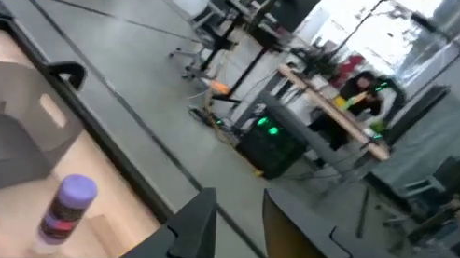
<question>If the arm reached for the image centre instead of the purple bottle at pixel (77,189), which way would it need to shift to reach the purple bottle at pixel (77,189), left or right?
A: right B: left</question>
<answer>B: left</answer>
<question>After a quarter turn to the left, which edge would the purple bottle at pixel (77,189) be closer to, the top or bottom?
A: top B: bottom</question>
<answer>B: bottom</answer>
